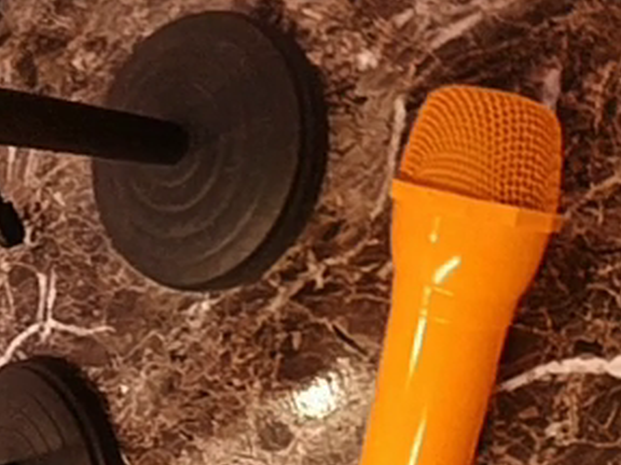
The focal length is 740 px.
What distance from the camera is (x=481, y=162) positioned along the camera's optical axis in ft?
0.60

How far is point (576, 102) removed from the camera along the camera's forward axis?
0.21 meters

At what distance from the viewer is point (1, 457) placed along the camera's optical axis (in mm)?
329

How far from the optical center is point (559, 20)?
219 mm

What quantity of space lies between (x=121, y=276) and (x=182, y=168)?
0.231 feet

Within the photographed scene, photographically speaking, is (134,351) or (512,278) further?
(134,351)

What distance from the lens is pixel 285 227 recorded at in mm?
259

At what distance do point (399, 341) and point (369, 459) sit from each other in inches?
1.53

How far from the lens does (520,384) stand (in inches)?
8.72

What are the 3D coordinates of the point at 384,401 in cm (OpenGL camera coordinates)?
(2.2, -4.9, -21.1)

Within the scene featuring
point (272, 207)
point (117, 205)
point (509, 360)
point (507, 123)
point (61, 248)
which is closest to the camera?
point (507, 123)

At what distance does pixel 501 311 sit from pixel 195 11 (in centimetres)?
18.2

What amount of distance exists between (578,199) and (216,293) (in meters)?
0.14

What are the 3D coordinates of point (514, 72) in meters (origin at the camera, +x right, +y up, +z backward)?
(0.064, 0.052, -0.226)

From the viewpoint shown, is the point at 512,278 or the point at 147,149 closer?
the point at 512,278

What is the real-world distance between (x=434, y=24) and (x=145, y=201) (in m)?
0.12

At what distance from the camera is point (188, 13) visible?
0.915 feet

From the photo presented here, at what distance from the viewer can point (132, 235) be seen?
28.6 cm

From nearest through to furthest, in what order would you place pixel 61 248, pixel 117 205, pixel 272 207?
pixel 272 207, pixel 117 205, pixel 61 248

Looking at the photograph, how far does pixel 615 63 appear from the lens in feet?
0.69

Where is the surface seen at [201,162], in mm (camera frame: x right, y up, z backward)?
(-39, 25, -264)

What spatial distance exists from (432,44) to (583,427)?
0.13 meters

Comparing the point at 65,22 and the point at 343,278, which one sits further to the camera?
the point at 65,22
